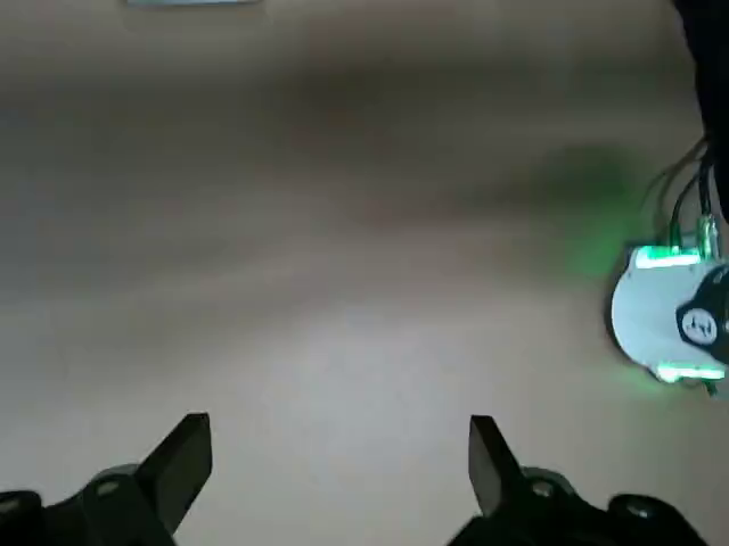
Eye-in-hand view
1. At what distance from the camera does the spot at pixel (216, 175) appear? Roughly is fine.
47 cm
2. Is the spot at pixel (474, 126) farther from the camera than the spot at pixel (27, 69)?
yes
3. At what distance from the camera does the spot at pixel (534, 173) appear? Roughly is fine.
59 cm
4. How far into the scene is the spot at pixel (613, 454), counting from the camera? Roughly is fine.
59 cm
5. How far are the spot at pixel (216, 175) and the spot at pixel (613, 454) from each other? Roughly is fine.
62 cm
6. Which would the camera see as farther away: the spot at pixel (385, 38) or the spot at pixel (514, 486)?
the spot at pixel (385, 38)
